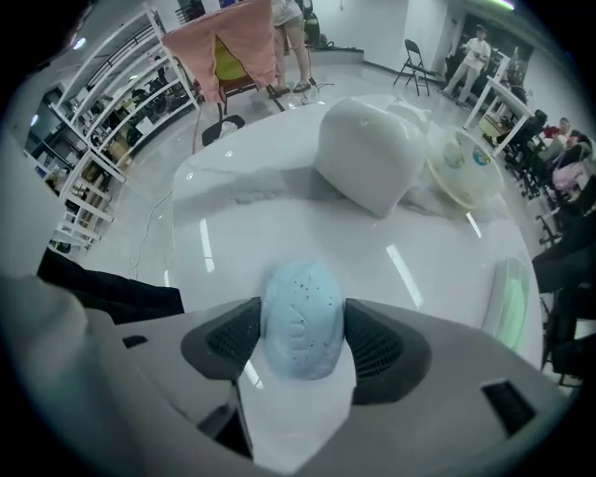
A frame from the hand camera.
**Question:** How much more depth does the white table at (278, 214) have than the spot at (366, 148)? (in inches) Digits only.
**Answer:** 1.9

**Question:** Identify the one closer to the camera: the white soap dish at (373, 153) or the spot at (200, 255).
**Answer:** white soap dish at (373, 153)

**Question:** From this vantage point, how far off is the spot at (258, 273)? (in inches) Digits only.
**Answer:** 4.8

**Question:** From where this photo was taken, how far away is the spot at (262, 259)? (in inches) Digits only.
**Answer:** 4.9

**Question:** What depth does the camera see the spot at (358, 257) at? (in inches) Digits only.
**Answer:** 4.6

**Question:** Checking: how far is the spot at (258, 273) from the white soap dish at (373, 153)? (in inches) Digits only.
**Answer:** 5.3

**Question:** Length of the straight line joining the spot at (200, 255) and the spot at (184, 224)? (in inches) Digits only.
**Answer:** 2.1

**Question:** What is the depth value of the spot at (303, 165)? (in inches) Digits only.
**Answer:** 6.2

